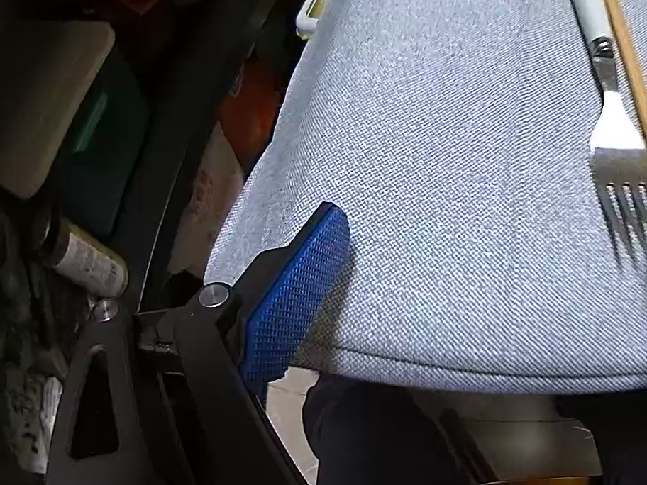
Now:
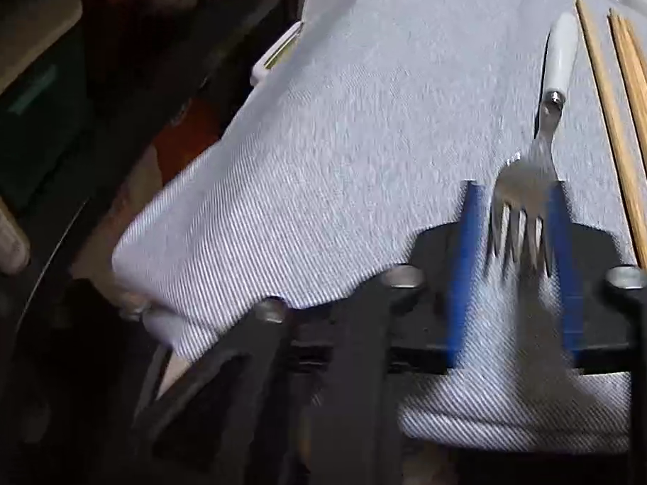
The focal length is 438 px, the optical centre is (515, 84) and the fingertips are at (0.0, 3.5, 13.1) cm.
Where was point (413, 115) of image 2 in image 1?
[439, 82]
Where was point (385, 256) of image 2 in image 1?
[435, 238]
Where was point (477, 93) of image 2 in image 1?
[500, 40]
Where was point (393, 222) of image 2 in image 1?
[437, 202]
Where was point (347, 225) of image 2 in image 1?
[397, 213]
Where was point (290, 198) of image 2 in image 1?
[338, 199]
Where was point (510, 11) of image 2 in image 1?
out of view
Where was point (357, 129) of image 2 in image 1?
[388, 113]
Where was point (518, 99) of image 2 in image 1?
[543, 36]
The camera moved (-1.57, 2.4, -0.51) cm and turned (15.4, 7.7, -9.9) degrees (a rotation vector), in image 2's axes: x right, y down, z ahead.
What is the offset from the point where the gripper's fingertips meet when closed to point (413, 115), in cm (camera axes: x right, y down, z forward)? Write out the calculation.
Match in image 1: (439, 82)
Lens distortion: small
Corrected for the turn = (439, 82) rotated by (-15.4, -7.7, 9.9) degrees = (364, 184)
Disparity in y = 184 - 115 = 69 px
Pixels from centre = 184 - 84 = 100 px
Depth = (focal length × move down - pixels from centre × move ahead) / disparity = (438 × 2.4 - 100 × (-0.51)) / 69 = (1051.2 - (-51)) / 69 = 1102.2 / 69 = 16.0 cm
Right of the camera = (x - centre x) × depth / focal length = (413 - 515) × 16.0 / 438 = -3.7 cm
Down from the camera = (y - centre y) × depth / focal length = (115 - 84) × 16.0 / 438 = 1.1 cm
Offset = (right, down, depth) - fingertips = (-3.7, 1.1, 16.0) - (0.0, 3.5, 13.1) = (-3.7, -2.4, 2.9) cm
Between the fingers? no
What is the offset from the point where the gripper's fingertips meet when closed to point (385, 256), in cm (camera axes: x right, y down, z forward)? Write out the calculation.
Match in image 1: (435, 238)
Lens distortion: large, but it mostly cancels out here
Corrected for the turn = (435, 238) rotated by (-15.4, -7.7, 9.9) degrees = (313, 372)
Disparity in y = 372 - 256 = 116 px
Pixels from centre = 372 - 84 = 288 px
Depth = (focal length × move down - pixels from centre × move ahead) / disparity = (438 × 2.4 - 288 × (-0.51)) / 116 = (1051.2 - (-146.88)) / 116 = 1198.08 / 116 = 10.3 cm
Right of the camera ≈ -3.4 cm
Down from the camera ≈ 4.4 cm
Offset = (right, down, depth) - fingertips = (-3.4, 4.4, 10.3) - (0.0, 3.5, 13.1) = (-3.4, 0.9, -2.8) cm
Between the fingers? maybe
